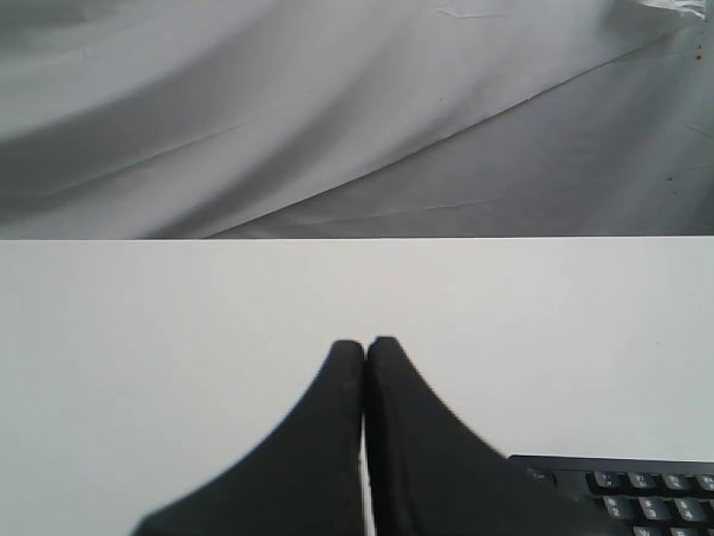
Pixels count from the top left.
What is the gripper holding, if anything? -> Nothing visible
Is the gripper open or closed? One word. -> Closed
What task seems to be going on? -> None clear; gripper over a white surface
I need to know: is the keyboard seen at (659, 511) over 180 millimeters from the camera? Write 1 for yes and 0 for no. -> 1
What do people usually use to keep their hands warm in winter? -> Gloves or mittens
